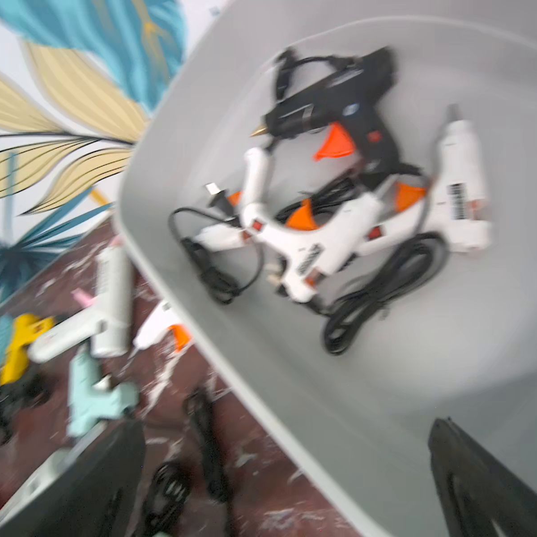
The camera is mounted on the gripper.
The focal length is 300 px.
1. Tell me the along-axis distance from the gripper's tips to the orange trigger near (337, 146). I need it in meters. Answer in JSON.
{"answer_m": 0.259}
2. Please estimate the fingertips' distance from the white glue gun near (101, 323). I need it in meters. Answer in JSON.
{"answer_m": 0.382}
3. on the wrist cam picture how far up or down is the orange trigger near (337, 146) from where the fingers aim
I need it in meters. Answer in JSON. Positive means up.
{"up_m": 0.051}
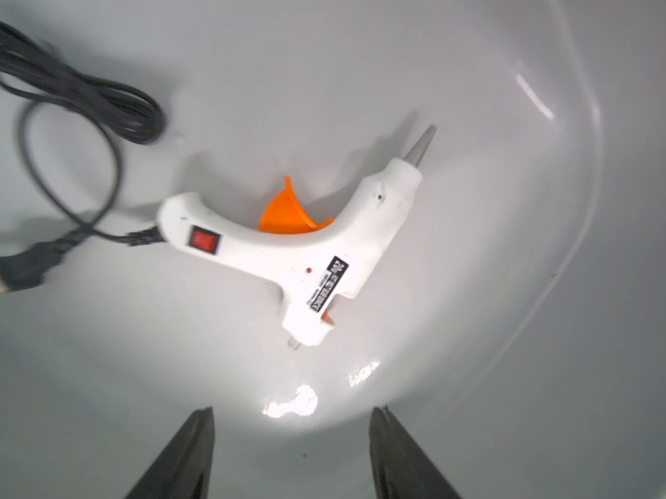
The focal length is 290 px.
4. Tell me the along-axis distance from the gripper's tips to the white glue gun. I need it in meters. Answer in JSON.
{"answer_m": 0.073}
5. on the wrist cam picture how far up or down is the white glue gun from where the fingers aim
I need it in meters. Answer in JSON. Use signs: + is up.
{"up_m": 0.019}
